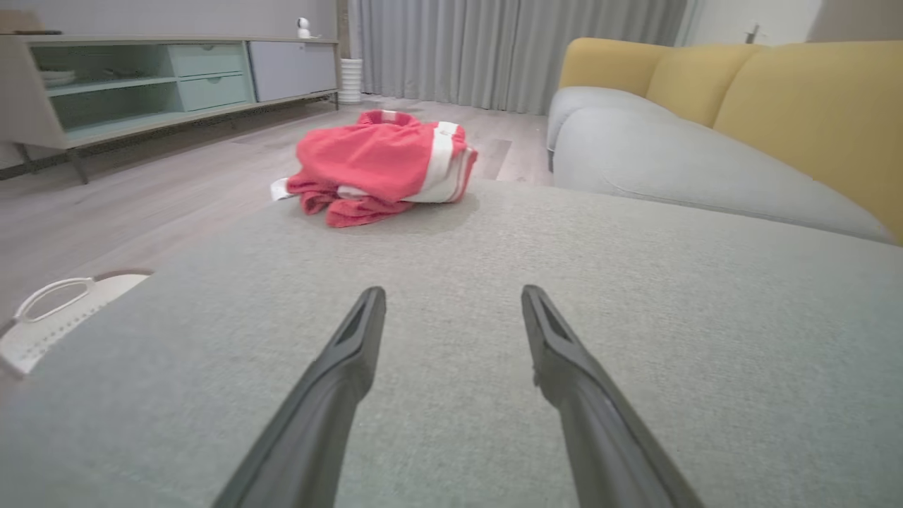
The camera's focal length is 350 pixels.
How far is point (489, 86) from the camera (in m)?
3.511
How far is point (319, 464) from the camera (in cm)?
6.1
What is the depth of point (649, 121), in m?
1.103
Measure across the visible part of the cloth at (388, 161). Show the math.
Actual size ≈ 19.5 cm
Edges: (286, 187), (466, 143)
Size in the image = sqrt((466 - 286)^2 + (187 - 143)^2) = 185 px
